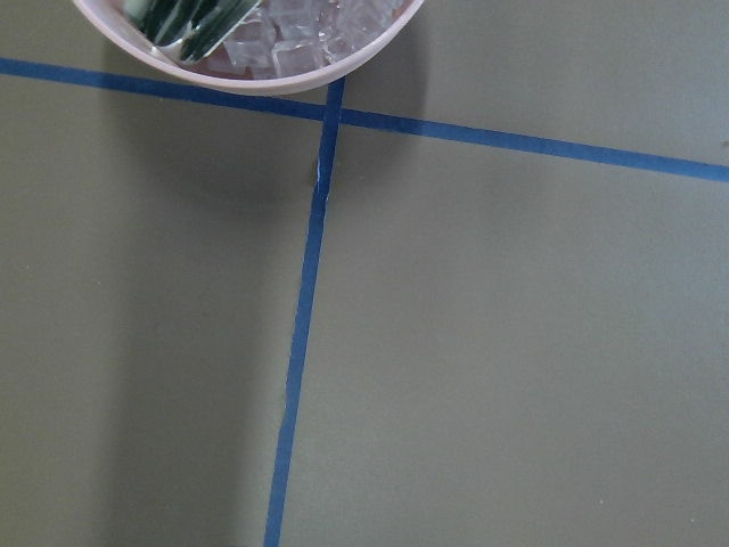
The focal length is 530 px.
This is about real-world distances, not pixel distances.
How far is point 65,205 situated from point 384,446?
0.258m

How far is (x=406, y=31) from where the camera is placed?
1.107 feet

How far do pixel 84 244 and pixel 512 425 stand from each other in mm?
302

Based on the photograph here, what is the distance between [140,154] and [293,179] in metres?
0.098

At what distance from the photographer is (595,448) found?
0.351m

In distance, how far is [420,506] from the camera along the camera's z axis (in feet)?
1.147

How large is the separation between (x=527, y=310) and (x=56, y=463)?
32.4 cm

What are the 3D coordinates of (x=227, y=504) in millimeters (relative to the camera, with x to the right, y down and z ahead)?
(-91, 153, 346)

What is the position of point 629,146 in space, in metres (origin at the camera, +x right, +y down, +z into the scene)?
(0.172, -0.082, 0.344)

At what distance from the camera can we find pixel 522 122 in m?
0.341

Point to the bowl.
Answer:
(324, 66)

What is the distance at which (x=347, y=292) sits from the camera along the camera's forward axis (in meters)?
0.343

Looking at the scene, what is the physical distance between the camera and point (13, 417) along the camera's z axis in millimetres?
341

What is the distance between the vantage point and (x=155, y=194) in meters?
0.337

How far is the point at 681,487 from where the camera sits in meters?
0.353
